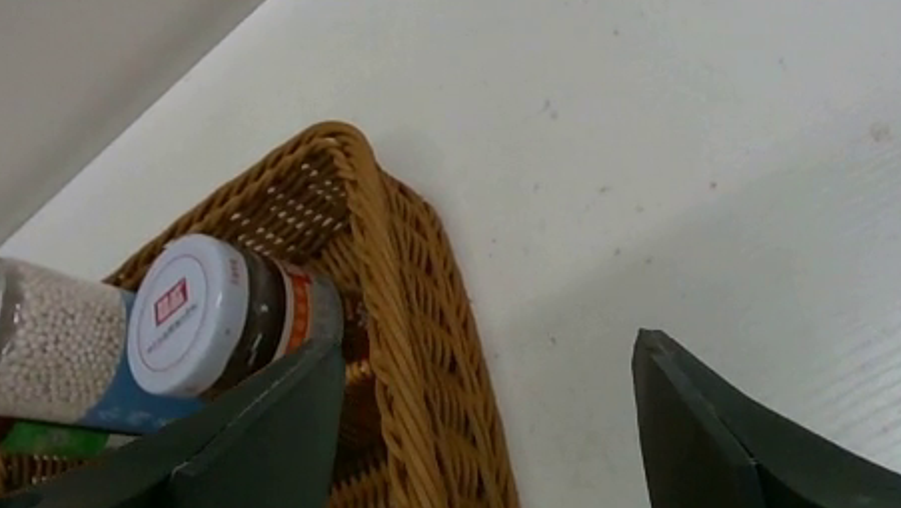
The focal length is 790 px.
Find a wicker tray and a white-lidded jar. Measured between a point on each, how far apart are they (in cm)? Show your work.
Wicker tray: pixel (422, 463), depth ≈ 25.5 cm
White-lidded jar: pixel (218, 311), depth ≈ 27.5 cm
Gap across the image ≈ 8.8 cm
Depth gap = 27.5 - 25.5 = 2.0 cm
Total distance = √(gap across the image² + depth gap²) = √(8.8² + 2.0²) = 9.0 cm
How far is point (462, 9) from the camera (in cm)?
42.2
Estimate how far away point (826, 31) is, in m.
0.296
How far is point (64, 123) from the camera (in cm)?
62.8
